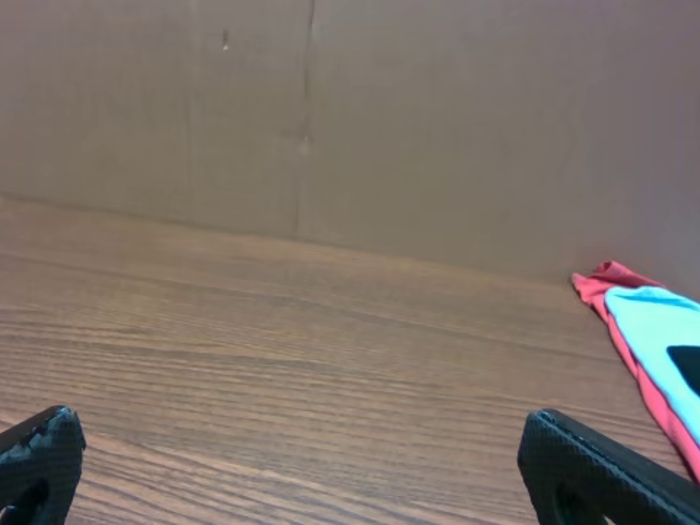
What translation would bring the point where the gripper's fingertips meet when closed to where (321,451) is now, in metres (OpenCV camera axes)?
(-0.010, 0.095, 0.230)

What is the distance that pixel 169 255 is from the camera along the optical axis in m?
0.550

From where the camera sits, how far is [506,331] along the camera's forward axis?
19.59 inches

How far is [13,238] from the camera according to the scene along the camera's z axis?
0.539 m

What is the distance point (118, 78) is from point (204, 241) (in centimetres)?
23.1

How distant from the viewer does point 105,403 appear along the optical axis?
330 millimetres

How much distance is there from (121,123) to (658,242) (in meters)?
0.679

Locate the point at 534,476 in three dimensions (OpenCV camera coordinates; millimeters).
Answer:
(35, 41, 95)

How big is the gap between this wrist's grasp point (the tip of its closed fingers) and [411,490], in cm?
24.5

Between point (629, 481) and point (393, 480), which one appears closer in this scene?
point (629, 481)

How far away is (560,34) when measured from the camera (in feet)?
1.684

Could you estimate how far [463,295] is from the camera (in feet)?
1.831

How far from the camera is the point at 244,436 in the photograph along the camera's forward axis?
0.323 meters

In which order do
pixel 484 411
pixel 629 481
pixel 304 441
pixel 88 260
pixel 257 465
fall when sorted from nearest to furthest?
1. pixel 629 481
2. pixel 257 465
3. pixel 304 441
4. pixel 484 411
5. pixel 88 260

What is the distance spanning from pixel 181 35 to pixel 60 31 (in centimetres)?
16.0

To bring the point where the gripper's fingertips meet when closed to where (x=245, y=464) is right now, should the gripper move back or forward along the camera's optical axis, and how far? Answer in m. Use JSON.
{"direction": "forward", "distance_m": 0.209}

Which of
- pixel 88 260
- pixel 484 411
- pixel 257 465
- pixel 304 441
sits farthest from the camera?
pixel 88 260

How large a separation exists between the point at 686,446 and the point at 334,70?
0.473m

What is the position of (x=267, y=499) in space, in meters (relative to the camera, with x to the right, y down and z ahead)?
(-0.050, 0.144, 0.283)

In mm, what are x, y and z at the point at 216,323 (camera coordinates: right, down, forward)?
(-128, 58, 442)

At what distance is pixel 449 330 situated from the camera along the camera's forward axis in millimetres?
486

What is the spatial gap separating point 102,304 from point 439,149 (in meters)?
0.408

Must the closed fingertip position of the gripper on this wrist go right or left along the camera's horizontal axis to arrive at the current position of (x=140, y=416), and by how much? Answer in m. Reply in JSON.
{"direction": "left", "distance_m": 0.139}

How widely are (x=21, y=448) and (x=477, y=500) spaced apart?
0.297 meters

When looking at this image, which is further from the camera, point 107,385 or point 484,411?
point 484,411

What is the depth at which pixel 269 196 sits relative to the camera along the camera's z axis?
0.613 metres
